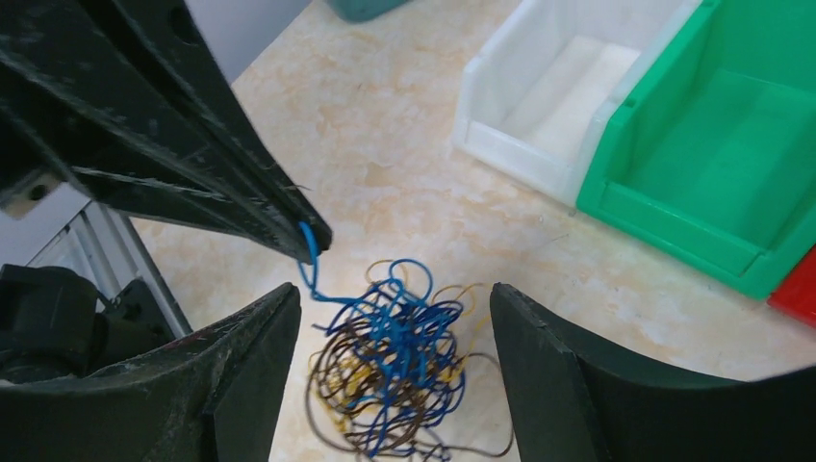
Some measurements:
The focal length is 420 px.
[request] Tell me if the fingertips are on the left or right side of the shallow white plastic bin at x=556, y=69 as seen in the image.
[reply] left
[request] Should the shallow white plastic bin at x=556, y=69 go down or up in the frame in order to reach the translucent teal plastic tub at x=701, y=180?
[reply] down
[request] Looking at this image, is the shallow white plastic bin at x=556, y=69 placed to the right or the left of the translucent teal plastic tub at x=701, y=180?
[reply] left
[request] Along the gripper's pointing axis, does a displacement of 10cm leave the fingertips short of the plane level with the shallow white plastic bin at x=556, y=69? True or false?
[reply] true
